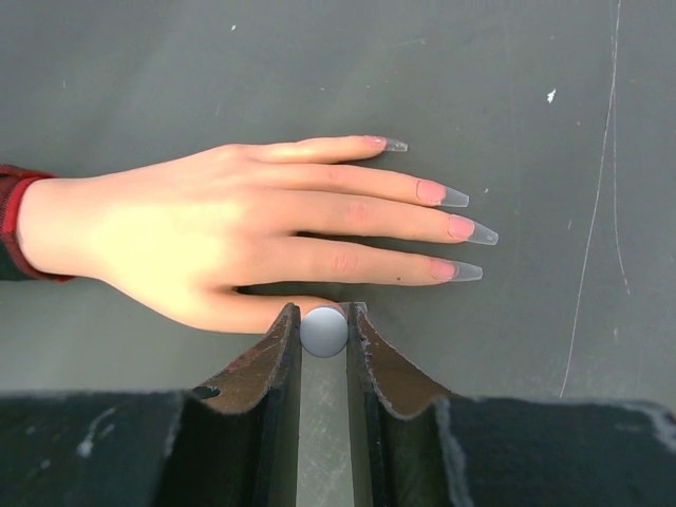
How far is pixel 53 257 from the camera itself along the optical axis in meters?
0.18

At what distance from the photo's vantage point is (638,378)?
160 millimetres

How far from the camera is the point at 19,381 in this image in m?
0.22

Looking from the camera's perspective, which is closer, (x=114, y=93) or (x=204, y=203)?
(x=204, y=203)

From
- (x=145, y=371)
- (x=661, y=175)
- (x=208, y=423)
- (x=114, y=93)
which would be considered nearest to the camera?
(x=208, y=423)

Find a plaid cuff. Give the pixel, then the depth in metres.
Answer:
[13,217], 0.181 metres

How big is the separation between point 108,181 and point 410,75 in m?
0.15

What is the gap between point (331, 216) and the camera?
174mm

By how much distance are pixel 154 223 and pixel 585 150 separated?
0.19 meters

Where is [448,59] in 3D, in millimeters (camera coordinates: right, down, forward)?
(53, -95, 197)

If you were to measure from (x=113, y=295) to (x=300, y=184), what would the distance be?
12.0 centimetres

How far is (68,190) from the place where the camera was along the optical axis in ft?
0.61

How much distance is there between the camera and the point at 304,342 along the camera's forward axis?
0.10 metres

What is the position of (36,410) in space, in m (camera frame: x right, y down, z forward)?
(-0.025, 0.012, 0.033)

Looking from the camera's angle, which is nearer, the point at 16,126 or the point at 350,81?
the point at 350,81

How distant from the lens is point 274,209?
6.74 inches

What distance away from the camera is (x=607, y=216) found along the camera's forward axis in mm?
171

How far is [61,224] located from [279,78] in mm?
126
